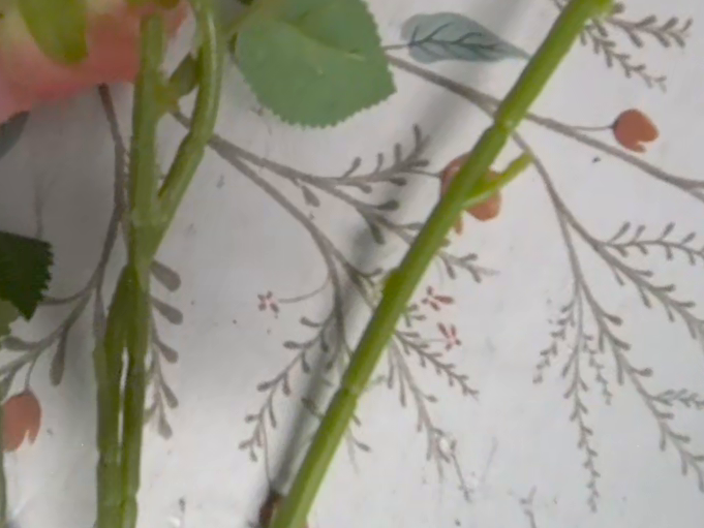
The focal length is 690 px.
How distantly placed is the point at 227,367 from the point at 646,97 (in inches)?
4.31

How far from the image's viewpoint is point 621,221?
0.18 m

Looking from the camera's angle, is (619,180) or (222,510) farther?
(619,180)

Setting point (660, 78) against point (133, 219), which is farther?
point (660, 78)

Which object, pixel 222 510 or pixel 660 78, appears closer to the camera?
pixel 222 510

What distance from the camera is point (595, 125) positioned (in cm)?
17.4

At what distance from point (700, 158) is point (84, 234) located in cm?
14.0

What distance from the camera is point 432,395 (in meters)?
0.16

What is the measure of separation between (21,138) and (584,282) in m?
0.12

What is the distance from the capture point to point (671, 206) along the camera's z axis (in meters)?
0.18

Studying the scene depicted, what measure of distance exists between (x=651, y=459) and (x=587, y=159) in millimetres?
65

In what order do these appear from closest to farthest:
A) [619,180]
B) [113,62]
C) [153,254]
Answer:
[113,62], [153,254], [619,180]

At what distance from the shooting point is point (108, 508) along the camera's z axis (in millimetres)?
129

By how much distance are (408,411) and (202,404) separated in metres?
0.04

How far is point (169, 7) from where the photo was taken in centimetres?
9.9

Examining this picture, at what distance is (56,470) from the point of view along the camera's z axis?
4.92 inches

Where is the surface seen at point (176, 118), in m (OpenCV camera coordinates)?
(-0.033, -0.026, 0.127)

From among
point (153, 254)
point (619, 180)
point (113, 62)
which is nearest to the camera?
point (113, 62)

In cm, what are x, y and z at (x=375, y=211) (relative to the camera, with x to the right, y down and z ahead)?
(0.3, -1.0, 15.1)

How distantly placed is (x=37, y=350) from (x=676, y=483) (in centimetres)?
14.7

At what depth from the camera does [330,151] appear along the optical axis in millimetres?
145

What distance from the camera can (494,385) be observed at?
6.61 inches

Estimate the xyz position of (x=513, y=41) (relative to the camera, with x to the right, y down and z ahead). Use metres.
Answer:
(0.032, -0.045, 0.162)
